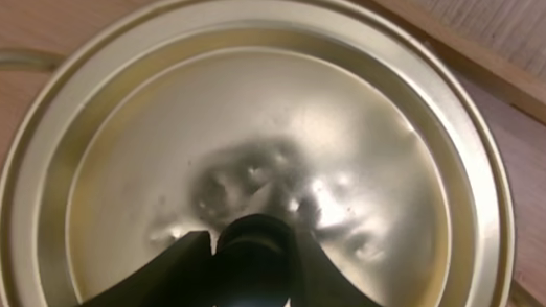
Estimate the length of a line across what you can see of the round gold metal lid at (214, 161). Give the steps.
Actual span ~ 16.3 cm
Edges: (13, 146), (507, 184)
Apparent span = sqrt((507 - 13)**2 + (184 - 146)**2) = 495 px
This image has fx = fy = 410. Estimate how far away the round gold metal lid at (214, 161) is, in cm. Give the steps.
Depth = focal length * actual span / apparent span = 410 * 16.3 / 495 = 13.5 cm
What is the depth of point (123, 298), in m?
0.08
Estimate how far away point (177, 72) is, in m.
0.14
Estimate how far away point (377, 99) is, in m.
0.14
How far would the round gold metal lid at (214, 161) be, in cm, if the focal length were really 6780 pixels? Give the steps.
Depth = focal length * actual span / apparent span = 6780 * 16.3 / 495 = 223.3 cm
